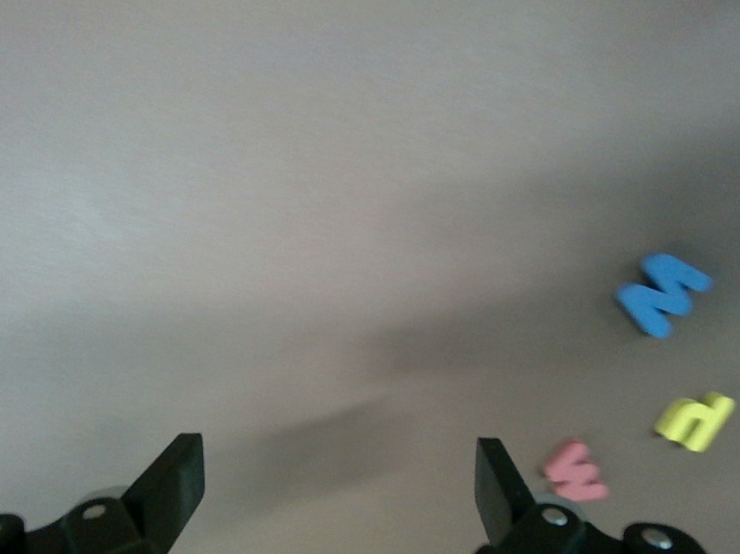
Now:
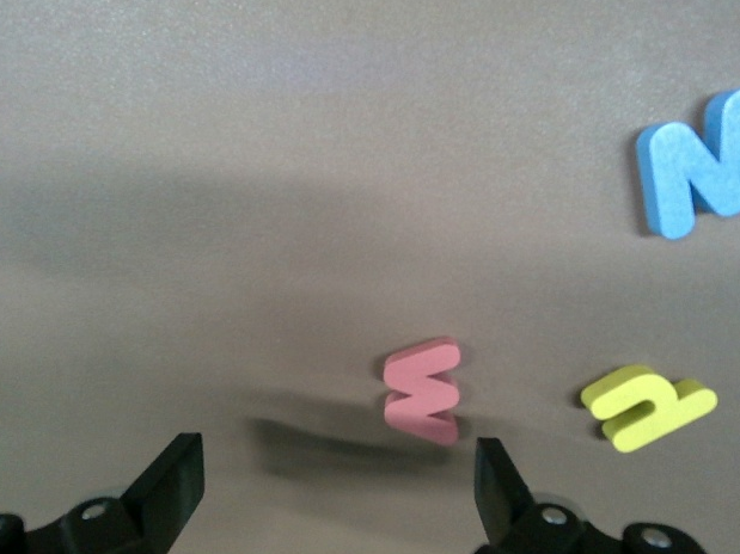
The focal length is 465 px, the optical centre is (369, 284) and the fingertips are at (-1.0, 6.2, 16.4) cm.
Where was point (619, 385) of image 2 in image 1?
[673, 415]
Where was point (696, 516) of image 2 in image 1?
out of view
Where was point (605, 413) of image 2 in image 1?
[674, 435]
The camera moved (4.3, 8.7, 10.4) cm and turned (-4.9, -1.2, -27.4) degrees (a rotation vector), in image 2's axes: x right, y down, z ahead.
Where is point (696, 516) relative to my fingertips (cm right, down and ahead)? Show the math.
Same point in image 1: out of view, so can't triangulate
Depth by eye ≈ 16.2 cm
Right of the camera ≈ 11.5 cm
Down from the camera ≈ 8.2 cm
From the fingertips = (right, down, depth) - fingertips = (11.5, 8.2, 16.2) - (-1.0, 6.2, 16.4) = (12.5, 2.0, -0.2) cm
Between the fingers? no
